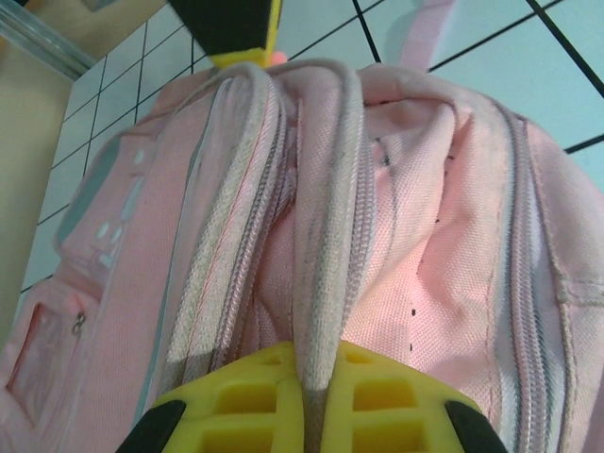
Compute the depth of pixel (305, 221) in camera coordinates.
Around 8.6 centimeters.
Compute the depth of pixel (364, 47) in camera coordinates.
Around 30.4 centimeters.
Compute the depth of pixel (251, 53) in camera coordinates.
Around 21.3 centimeters.
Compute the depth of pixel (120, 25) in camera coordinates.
Around 65.1 centimeters.
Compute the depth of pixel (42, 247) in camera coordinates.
Around 48.4 centimeters.
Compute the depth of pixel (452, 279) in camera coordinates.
Around 11.5 centimeters.
